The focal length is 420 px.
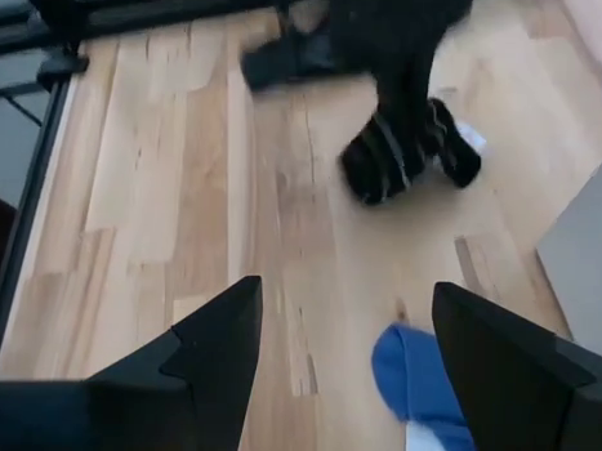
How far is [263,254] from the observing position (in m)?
0.336

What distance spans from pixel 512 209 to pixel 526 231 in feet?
0.068

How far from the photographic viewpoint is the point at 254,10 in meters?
0.490

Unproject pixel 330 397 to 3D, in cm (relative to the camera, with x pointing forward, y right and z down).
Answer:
(27.7, 2.0, 11.4)

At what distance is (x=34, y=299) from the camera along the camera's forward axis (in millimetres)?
346

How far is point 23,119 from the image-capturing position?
5.049 feet

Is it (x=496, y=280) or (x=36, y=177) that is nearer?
(x=496, y=280)

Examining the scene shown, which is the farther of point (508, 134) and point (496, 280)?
point (508, 134)

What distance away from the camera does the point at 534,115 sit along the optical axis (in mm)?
363

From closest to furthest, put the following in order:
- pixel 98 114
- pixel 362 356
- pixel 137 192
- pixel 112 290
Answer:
pixel 362 356, pixel 112 290, pixel 137 192, pixel 98 114

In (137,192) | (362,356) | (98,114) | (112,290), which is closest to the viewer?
(362,356)

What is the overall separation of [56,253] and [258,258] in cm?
18.1

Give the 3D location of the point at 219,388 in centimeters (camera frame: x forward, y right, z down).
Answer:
(7.2, -1.4, 2.8)

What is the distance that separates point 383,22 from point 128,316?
0.899 ft

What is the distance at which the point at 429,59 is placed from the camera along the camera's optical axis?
0.256 metres

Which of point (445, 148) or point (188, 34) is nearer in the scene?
point (445, 148)

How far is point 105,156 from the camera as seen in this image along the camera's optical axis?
0.413 m

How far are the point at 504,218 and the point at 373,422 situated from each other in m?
0.182

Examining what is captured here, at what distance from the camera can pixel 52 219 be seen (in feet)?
1.260

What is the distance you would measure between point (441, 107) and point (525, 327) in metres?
0.267

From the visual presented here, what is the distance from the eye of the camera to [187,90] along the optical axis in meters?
0.441

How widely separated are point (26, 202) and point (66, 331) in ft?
0.480

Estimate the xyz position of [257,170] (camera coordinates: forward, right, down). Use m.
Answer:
(0.378, -0.039, -0.049)
